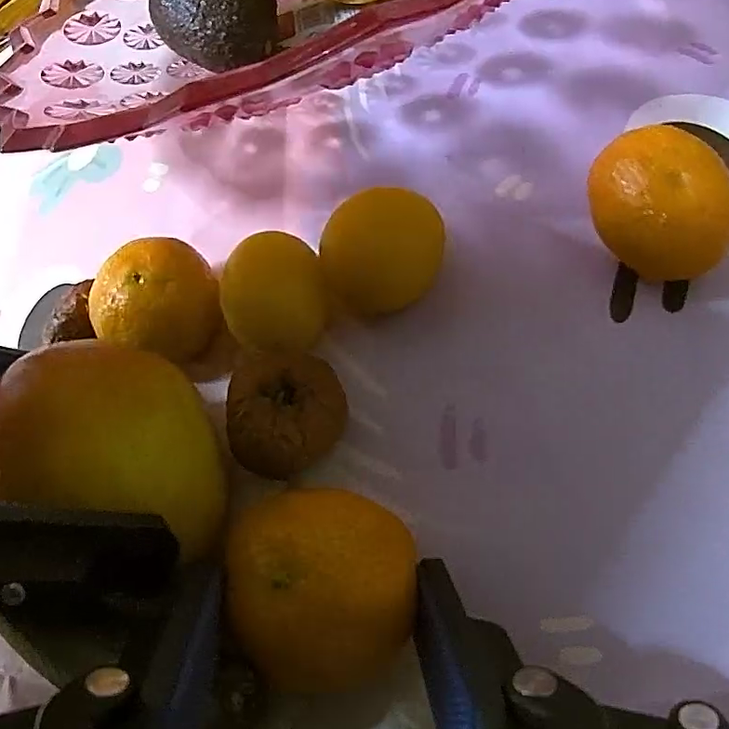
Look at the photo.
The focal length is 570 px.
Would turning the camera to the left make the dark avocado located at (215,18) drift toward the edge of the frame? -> no
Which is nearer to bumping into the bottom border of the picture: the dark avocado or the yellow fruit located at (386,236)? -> the yellow fruit
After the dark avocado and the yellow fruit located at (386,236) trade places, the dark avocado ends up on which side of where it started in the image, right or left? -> right
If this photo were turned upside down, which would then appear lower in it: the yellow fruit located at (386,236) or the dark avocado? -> the dark avocado
